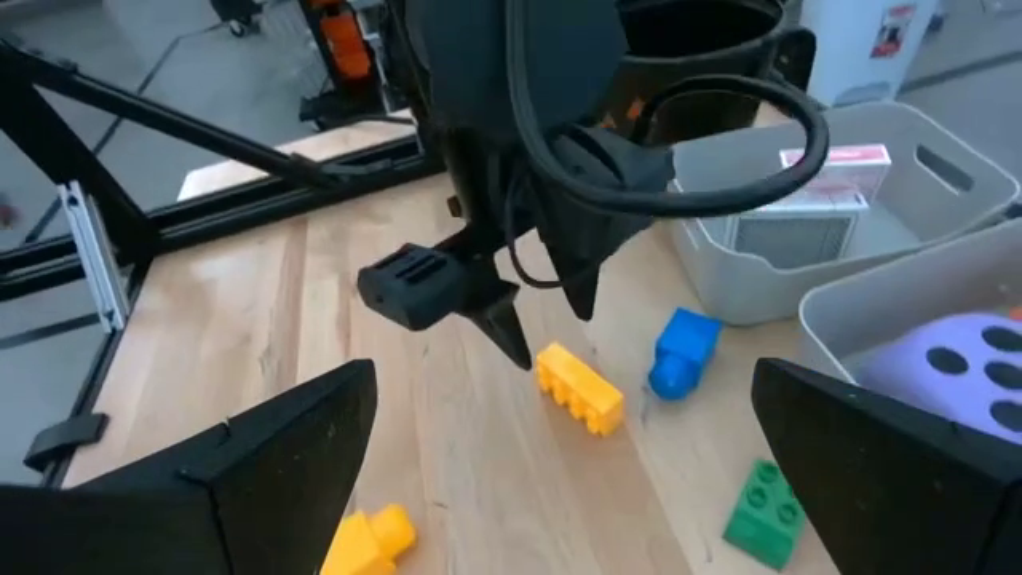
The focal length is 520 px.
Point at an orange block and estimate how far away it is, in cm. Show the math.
Location: (580, 390)
Edge pixels: (539, 354), (618, 423)
Apparent size = sqrt((618 - 539)^2 + (423 - 354)^2) = 105 px
Physical size ≈ 6.9 cm
Depth = focal length * physical size / apparent size = 520 * 6.9 / 105 = 34.2 cm
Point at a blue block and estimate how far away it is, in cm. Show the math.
Location: (687, 342)
Edge pixels: (666, 398), (696, 314)
Apparent size = sqrt((696 - 666)^2 + (398 - 314)^2) = 89 px
Physical size ≈ 6.2 cm
Depth = focal length * physical size / apparent size = 520 * 6.2 / 89 = 36.2 cm
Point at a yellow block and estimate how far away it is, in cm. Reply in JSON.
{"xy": [374, 537], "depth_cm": 29.3}
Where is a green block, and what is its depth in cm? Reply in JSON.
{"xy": [768, 518], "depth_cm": 27.2}
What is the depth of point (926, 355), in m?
0.249
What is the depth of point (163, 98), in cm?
318.7
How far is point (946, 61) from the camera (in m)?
2.117
